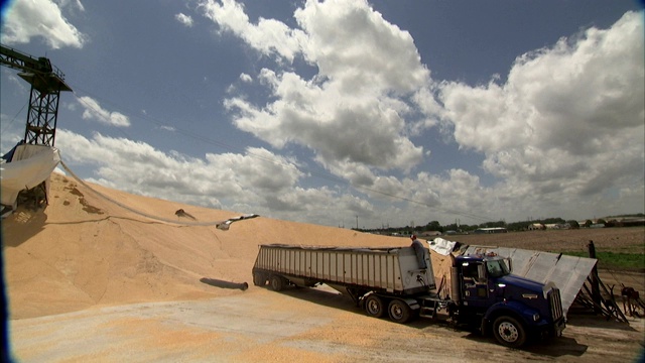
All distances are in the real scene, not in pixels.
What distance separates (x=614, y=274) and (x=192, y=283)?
3227cm

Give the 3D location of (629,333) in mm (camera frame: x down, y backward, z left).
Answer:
(6067, -13516, -12275)

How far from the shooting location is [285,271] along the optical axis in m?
21.0

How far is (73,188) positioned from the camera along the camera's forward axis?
27484mm

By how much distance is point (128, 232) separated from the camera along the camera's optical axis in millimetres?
24719

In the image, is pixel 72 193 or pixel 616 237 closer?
pixel 72 193

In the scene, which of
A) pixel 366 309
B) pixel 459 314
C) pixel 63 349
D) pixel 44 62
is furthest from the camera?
pixel 44 62

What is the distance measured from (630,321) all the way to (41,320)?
26055 mm

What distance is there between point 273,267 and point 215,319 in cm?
765

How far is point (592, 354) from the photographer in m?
11.1

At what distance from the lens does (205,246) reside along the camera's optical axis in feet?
104

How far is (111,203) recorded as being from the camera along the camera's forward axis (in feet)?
96.6

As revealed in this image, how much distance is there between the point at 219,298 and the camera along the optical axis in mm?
19375

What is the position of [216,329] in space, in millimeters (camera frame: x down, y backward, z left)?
(5694, -13031, 4100)

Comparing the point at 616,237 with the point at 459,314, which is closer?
the point at 459,314

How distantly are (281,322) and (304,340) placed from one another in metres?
2.91

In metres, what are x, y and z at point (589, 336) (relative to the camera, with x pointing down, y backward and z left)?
(5.99, -13.09, -10.32)

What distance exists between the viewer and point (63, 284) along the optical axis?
1789 cm

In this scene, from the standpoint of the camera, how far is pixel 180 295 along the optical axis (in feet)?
64.0

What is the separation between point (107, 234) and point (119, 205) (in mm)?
6870

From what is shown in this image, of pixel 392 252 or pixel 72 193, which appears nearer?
pixel 392 252

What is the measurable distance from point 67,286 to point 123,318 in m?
6.01

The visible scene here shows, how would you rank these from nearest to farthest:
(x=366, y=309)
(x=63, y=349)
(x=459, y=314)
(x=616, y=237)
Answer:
(x=63, y=349), (x=459, y=314), (x=366, y=309), (x=616, y=237)
